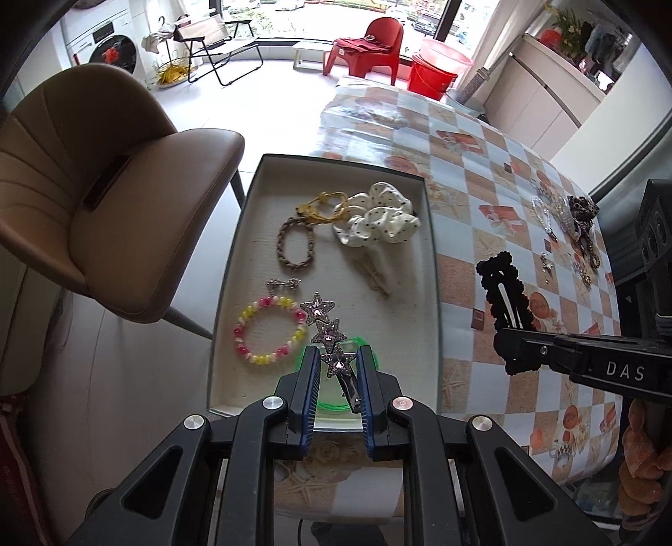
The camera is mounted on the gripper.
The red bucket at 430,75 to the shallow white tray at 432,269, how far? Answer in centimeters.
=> I get 167.6 cm.
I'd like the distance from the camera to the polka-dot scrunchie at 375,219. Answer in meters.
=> Looks like 0.260 m.
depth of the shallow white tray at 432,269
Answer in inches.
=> Estimated at 10.5 in.
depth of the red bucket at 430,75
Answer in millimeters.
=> I'd say 1168 mm.
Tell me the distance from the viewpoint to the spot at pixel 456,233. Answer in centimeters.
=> 32.5 cm from the camera.
